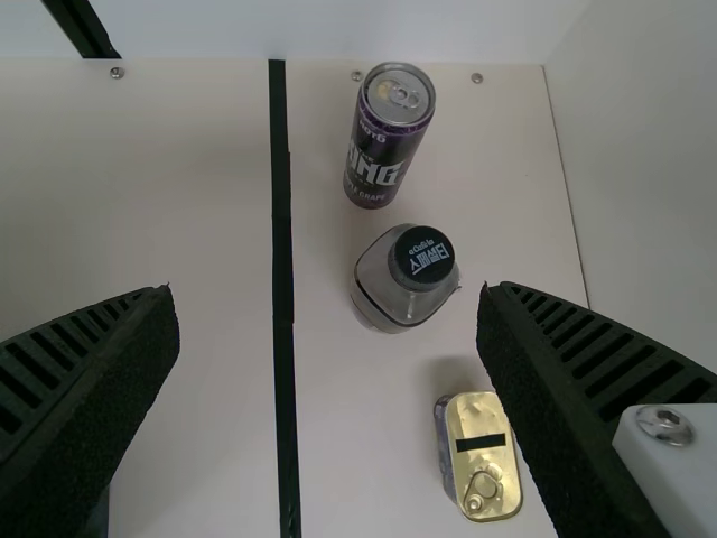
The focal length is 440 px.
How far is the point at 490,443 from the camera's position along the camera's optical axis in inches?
14.35

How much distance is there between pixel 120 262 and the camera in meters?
0.413

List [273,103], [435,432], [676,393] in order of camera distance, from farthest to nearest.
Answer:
[273,103] > [435,432] > [676,393]

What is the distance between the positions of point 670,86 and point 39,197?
1.864 feet

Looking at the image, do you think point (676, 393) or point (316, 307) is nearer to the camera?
point (676, 393)

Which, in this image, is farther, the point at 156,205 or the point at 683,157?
the point at 156,205

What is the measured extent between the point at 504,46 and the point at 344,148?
218 millimetres

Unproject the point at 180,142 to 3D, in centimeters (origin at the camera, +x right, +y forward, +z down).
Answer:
(-18.3, 45.0, -12.9)

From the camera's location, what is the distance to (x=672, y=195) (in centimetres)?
35.1

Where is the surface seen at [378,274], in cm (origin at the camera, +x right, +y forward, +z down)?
(1.3, 30.0, 0.4)

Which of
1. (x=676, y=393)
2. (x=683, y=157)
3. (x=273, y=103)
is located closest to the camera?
(x=676, y=393)

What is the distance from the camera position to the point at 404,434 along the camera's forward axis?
40.1cm

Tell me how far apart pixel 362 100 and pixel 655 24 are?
0.260m

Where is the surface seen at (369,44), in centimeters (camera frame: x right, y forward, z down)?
(1.1, 47.4, -24.3)

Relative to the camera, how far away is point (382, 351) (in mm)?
418

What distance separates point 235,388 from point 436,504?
20.7cm

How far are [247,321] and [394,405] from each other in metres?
0.158

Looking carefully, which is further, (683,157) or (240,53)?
(240,53)

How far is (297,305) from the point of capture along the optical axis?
0.421 m

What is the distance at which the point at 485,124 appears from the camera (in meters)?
0.494

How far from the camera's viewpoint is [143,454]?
14.74 inches

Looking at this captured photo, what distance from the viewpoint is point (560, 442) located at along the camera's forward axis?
71 mm

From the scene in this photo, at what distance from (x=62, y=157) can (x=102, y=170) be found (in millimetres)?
42
